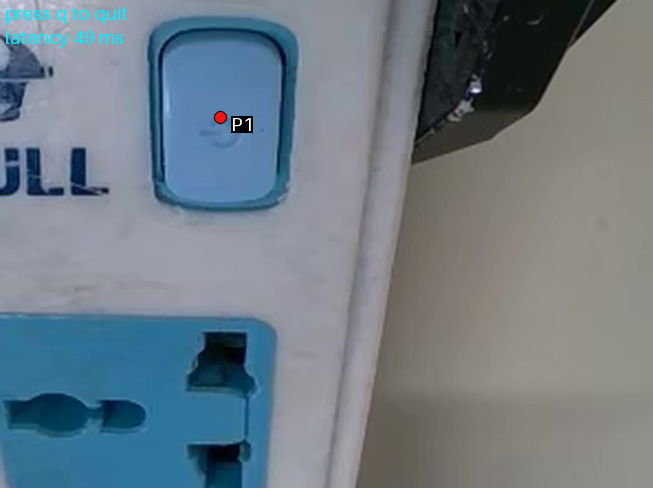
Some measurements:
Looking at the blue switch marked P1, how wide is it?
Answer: 12 mm.
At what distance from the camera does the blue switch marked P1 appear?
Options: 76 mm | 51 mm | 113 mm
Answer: 76 mm
